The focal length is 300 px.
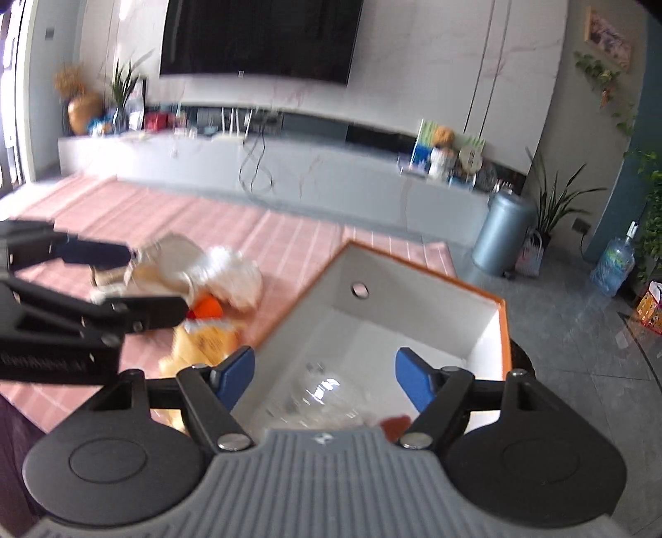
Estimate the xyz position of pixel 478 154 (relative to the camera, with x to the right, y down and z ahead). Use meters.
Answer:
(0.854, -0.698, 1.501)

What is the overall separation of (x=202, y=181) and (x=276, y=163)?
1.562 feet

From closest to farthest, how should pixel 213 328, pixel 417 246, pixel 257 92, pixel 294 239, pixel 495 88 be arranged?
pixel 213 328 → pixel 294 239 → pixel 417 246 → pixel 495 88 → pixel 257 92

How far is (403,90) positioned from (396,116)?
0.16 m

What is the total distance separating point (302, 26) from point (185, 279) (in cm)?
159.3

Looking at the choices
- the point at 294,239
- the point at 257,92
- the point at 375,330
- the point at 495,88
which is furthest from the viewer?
the point at 257,92

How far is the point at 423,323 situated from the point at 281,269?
0.24 meters

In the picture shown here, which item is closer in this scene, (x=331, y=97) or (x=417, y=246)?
(x=417, y=246)

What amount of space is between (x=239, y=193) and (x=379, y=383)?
1557mm

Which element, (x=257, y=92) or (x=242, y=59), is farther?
(x=257, y=92)

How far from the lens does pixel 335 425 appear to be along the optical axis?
268mm

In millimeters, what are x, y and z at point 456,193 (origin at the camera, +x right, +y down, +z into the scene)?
(676, -443, 1478)

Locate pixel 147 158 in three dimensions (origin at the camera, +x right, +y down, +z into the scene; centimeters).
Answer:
(-112.4, -76.0, 161.6)

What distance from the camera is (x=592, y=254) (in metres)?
1.67

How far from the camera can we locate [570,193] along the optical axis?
57.63 inches

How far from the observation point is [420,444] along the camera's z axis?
5.3 centimetres

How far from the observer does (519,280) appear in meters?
1.44

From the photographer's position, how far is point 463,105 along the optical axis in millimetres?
1406

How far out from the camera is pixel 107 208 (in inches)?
22.90

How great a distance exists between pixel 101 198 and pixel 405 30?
1.62 metres

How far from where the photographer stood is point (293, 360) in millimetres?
349

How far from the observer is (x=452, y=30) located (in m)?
1.17

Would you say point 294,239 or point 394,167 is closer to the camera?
point 294,239
